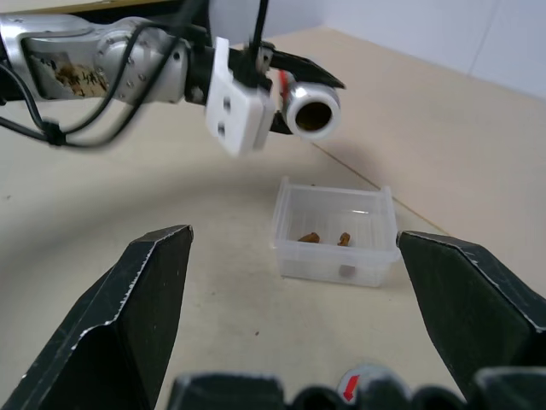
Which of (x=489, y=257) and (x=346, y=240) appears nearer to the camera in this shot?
(x=489, y=257)

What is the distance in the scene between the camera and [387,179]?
0.392 metres

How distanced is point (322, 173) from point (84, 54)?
264 mm

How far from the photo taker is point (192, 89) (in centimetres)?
27.1

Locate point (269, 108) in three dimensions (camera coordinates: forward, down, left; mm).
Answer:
(219, -62, -1)

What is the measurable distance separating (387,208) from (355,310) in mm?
112

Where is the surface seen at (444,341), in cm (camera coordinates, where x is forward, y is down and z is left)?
(7.9, 3.2, -4.2)

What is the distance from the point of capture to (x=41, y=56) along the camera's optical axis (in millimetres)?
244

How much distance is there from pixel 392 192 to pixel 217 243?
199 mm

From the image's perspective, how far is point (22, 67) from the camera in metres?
0.242

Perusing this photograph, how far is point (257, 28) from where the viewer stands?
24.7 centimetres

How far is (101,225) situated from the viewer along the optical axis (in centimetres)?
33.9

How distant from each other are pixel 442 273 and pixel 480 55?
73.1 cm

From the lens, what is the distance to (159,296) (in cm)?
7.5

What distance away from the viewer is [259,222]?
340 millimetres

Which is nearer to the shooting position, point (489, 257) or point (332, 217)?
point (489, 257)

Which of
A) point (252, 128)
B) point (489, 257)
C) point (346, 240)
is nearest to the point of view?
point (489, 257)

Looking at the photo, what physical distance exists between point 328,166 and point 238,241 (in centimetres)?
15.9

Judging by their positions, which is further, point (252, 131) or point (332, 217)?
point (332, 217)

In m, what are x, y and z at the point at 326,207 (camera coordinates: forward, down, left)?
(0.351, 0.004, -0.061)

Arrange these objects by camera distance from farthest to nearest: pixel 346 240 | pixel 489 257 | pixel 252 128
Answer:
pixel 346 240
pixel 252 128
pixel 489 257

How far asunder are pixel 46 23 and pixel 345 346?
1.052 ft

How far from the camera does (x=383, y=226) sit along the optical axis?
0.322 metres
